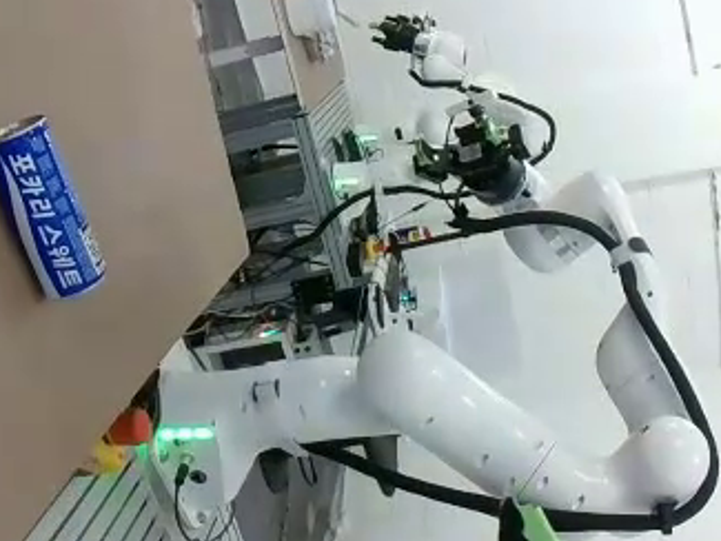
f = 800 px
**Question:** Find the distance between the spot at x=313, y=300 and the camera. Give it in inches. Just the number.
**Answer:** 111.9

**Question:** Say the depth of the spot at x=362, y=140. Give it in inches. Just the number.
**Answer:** 120.5

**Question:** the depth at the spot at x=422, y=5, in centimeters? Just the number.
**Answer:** 381.7

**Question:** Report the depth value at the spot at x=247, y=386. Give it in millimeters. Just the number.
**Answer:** 1019

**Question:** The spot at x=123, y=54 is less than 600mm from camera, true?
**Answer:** No.

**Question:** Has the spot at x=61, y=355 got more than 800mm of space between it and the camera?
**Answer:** No.

